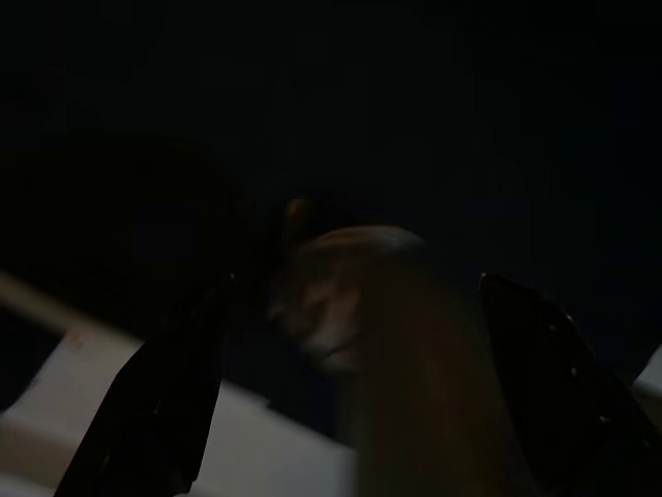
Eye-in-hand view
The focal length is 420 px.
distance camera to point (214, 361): 89 millimeters
